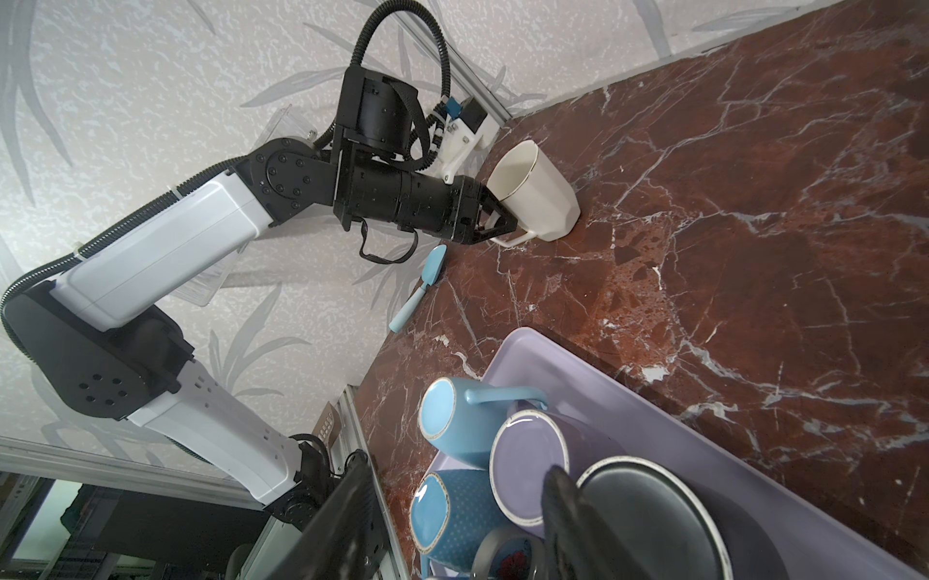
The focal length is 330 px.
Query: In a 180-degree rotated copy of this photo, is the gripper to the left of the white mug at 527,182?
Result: no
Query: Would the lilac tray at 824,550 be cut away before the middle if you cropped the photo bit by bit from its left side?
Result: no
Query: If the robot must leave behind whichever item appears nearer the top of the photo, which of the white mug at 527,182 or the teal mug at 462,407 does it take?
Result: the teal mug
